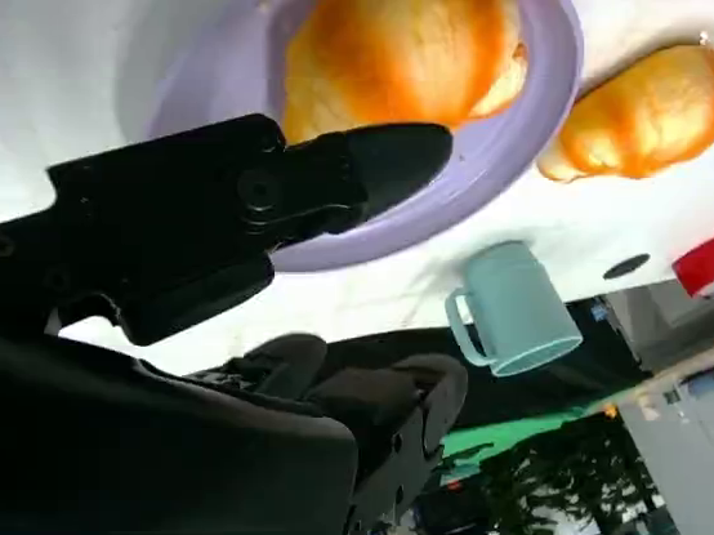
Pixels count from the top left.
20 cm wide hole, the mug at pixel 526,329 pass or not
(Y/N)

Y

